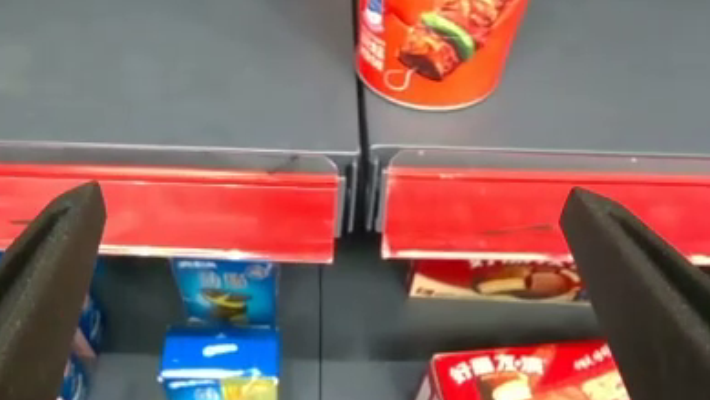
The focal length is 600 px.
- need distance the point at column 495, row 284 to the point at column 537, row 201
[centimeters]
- It comes to 41.6 cm.
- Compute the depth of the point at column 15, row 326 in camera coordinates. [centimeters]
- It's 7.8 cm away.
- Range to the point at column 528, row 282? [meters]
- Its depth is about 0.650 m.
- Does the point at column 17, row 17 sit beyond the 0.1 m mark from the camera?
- Yep
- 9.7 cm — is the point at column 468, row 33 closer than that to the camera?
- Nope
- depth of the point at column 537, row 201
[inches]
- Around 9.9 in.
